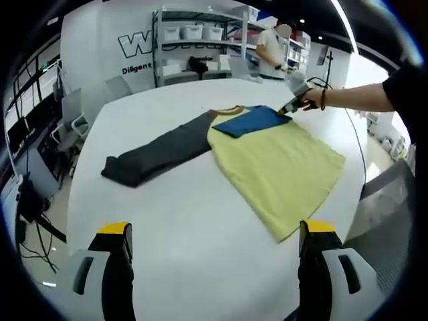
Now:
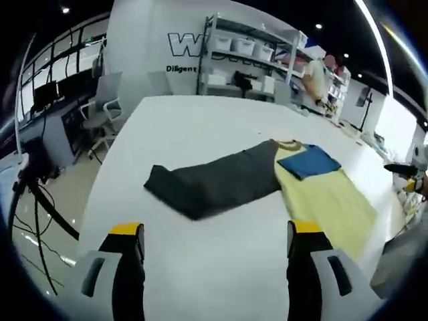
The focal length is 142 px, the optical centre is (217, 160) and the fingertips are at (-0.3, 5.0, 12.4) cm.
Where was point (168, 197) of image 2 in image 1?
[117, 176]
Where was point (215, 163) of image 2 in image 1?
[154, 141]
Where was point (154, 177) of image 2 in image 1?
[107, 166]
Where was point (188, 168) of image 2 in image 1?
[132, 151]
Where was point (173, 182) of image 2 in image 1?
[120, 165]
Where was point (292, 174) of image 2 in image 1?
[227, 135]
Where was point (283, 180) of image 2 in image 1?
[214, 141]
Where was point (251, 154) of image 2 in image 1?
[187, 127]
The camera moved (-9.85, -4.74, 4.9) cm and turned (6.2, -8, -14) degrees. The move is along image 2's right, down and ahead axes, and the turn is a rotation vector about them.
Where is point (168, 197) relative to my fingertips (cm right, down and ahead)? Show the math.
Same point in image 1: (117, 176)
Lens distortion: too large to triangulate
Estimated depth ≈ 21.7 cm
Right of the camera ≈ -7.9 cm
Down from the camera ≈ 6.1 cm
Offset = (right, down, depth) - fingertips = (-7.9, 6.1, 21.7) - (-0.3, 5.0, 12.4) = (-7.6, 1.1, 9.3) cm
If I closed now, would that point be between the fingertips? no
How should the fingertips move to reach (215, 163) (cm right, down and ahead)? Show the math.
Same point in image 1: (154, 141)
Lens distortion: too large to triangulate
Estimated depth ≈ 31.1 cm
Right of the camera = (x - centre x) · depth / focal length = (215 - 217) · 31.1 / 142 = -0.4 cm
Down from the camera = (y - centre y) · depth / focal length = (163 - 160) · 31.1 / 142 = 0.7 cm
Offset = (right, down, depth) - fingertips = (-0.4, 0.7, 31.1) - (-0.3, 5.0, 12.4) = (-0.1, -4.3, 18.7) cm
If I closed now, would that point be between the fingertips? no
